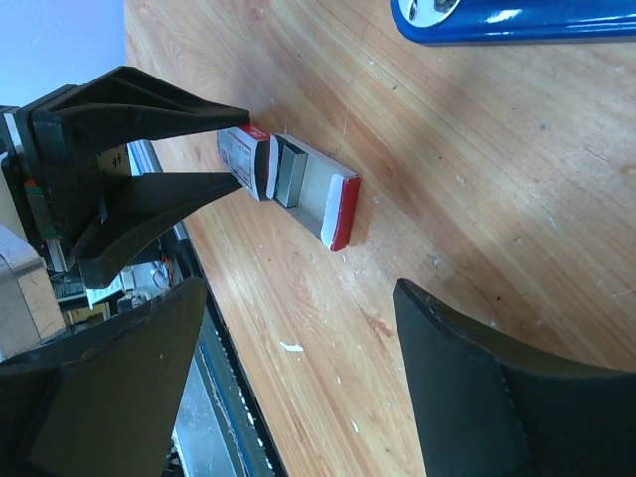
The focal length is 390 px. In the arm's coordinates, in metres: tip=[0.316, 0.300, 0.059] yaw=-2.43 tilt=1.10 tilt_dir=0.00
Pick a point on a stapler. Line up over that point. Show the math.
Stapler: pixel (506, 21)
Where the gripper would land: (383, 266)
Offset right in the picture ≈ 0.053 m
Offset up in the picture ≈ 0.086 m
Picture right, in the arm's axes = (cos(yaw), sin(yaw)) = (cos(-2.43), sin(-2.43)) = (-0.757, -0.653)
Picture up, in the arm's axes = (-sin(yaw), cos(yaw)) = (0.653, -0.757)
Move = offset right × picture right + offset up × picture up = 0.053 × (-0.757, -0.653) + 0.086 × (0.653, -0.757) = (0.016, -0.100) m
New position = tip + move = (0.316, 0.300) + (0.016, -0.100) = (0.332, 0.200) m
Distance to move = √(0.016² + (-0.100)²) = 0.101 m
Lined up to begin with (within 0.02 m)? 0.101 ≥ 0.02, so no
